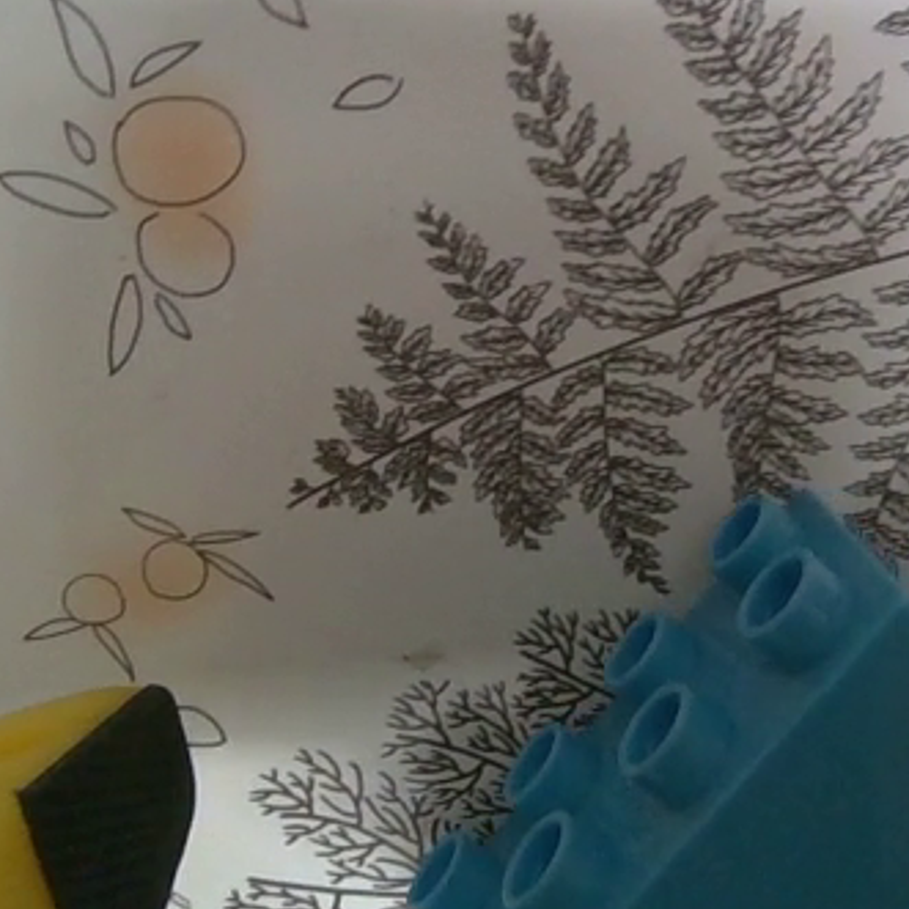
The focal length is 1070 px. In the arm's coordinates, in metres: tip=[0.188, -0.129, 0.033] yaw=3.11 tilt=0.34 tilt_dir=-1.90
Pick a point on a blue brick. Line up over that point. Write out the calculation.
Blue brick: pixel (803, 781)
Where the gripper would land: (600, 682)
Offset right in the picture ≈ 0.015 m
Offset up in the picture ≈ -0.003 m
Picture right, in the arm's axes = (cos(yaw), sin(yaw)) = (cos(3.11), sin(3.11)) = (-1.000, 0.032)
Picture up, in the arm's axes = (-sin(yaw), cos(yaw)) = (-0.032, -1.000)
Move = offset right · picture right + offset up · picture up = 0.015 · (-1.000, 0.032) + (-0.003) · (-0.032, -1.000) = (-0.015, 0.003) m
Goal = tip + move = (0.188, -0.129) + (-0.015, 0.003) = (0.173, -0.126) m
Length of the move = √((-0.015)² + 0.003²) = 0.015 m
Lined up before the move (within 0.02 m)? 0.015 < 0.02, so yes
